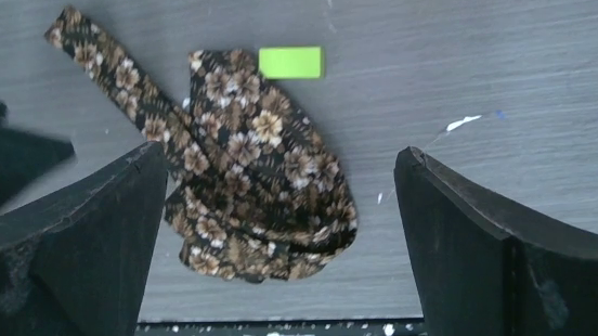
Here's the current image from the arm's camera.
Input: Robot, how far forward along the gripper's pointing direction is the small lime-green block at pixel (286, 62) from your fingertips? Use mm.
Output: 181 mm
